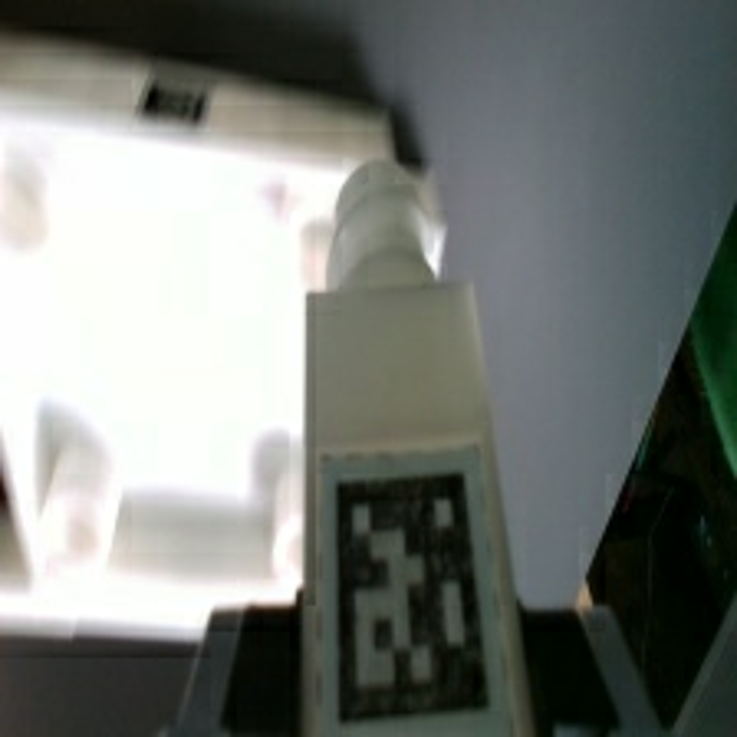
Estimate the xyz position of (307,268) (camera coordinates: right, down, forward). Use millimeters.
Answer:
(-31, -25, 240)

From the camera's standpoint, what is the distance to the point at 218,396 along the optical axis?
26.7cm

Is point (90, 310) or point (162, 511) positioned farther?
point (162, 511)

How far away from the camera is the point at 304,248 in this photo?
237 millimetres

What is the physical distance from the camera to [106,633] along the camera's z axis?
0.340m

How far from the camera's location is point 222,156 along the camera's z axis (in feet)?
0.606

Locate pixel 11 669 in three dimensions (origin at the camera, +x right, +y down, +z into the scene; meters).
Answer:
(-0.242, 0.115, 0.346)

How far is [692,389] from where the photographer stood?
1116 millimetres

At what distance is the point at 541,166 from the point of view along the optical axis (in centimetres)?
23.7

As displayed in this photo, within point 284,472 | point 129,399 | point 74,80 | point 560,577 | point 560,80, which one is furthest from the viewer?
point 560,577

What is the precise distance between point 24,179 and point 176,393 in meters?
0.084

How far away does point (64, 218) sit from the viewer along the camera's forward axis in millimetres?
220

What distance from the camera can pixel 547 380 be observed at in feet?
0.944

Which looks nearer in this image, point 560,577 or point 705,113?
point 705,113

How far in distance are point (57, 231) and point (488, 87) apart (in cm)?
18.6

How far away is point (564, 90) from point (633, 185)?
49 mm

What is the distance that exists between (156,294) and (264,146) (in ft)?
0.272
